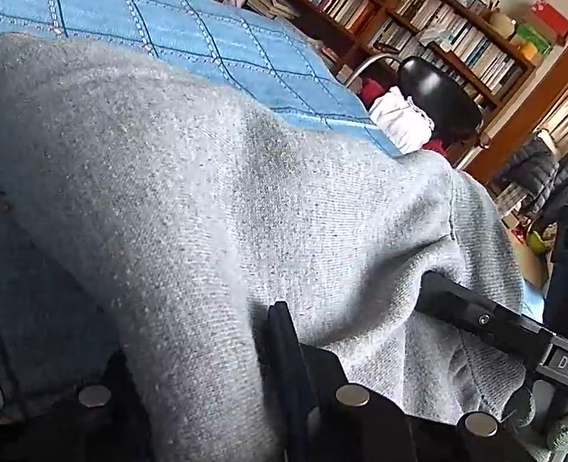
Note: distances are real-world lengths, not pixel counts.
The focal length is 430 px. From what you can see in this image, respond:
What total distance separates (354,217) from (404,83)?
179.6cm

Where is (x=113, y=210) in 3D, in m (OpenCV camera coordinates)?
(-0.039, -0.004, 0.094)

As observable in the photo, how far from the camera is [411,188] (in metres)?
0.202

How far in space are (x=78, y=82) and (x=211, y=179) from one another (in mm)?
51

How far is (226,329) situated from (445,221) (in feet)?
0.533

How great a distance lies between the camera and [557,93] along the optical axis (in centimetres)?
183.1

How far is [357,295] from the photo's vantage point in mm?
158

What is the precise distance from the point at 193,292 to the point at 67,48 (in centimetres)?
9.5

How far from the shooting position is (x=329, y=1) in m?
2.320

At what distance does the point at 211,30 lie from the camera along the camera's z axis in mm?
651

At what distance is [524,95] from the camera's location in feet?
6.310

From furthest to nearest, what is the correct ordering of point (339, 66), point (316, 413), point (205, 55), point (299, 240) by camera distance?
1. point (339, 66)
2. point (205, 55)
3. point (299, 240)
4. point (316, 413)

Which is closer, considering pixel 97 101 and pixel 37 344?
pixel 97 101

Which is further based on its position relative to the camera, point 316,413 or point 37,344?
point 37,344

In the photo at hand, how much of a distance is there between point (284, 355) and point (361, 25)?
98.66 inches

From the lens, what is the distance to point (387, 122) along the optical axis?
1.536 metres

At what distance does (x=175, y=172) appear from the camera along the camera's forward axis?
10.6 centimetres

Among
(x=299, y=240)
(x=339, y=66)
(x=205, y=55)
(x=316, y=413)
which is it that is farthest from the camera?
(x=339, y=66)

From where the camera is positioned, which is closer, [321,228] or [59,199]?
[59,199]

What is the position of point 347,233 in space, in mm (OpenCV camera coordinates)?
(23, 1, 157)

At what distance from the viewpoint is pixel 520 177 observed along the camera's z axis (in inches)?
137.67

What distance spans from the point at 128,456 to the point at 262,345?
44 millimetres

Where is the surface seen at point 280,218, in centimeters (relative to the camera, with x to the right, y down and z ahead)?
(-0.1, -0.4, 13.2)
